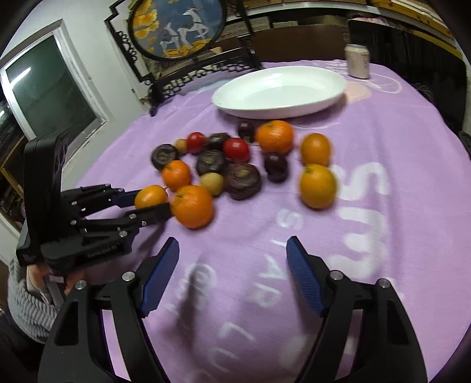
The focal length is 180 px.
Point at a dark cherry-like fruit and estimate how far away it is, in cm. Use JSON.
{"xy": [275, 164], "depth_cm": 16.5}
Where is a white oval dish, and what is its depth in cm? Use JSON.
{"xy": [282, 92], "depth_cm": 31.3}
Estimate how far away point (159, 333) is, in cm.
11.1
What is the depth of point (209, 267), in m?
0.143
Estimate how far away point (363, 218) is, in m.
0.123
